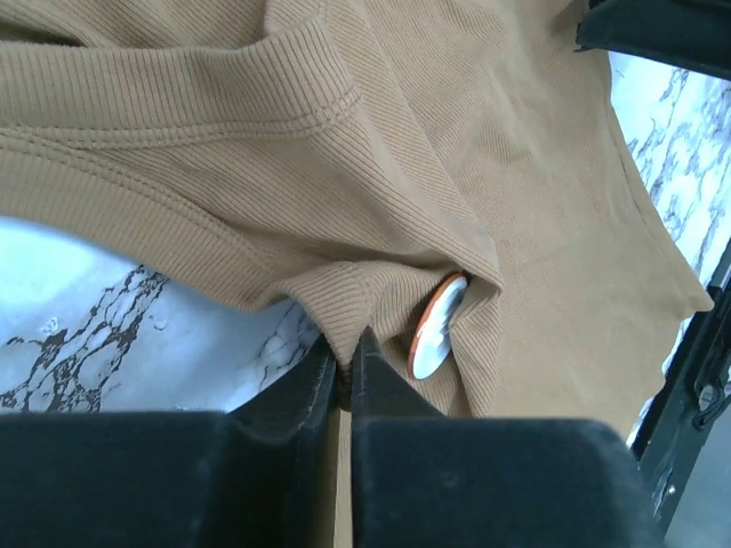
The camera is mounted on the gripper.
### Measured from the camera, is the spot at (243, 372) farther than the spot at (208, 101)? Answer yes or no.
Yes

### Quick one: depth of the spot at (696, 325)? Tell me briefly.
It's about 421 millimeters away.

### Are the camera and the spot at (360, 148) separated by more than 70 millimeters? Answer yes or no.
Yes

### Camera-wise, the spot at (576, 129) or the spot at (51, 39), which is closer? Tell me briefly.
Pretty sure it's the spot at (51, 39).

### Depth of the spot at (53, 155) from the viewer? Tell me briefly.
Somewhere near 110 millimeters.

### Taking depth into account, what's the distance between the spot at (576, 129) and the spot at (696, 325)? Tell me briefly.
Around 291 millimeters, point to point.

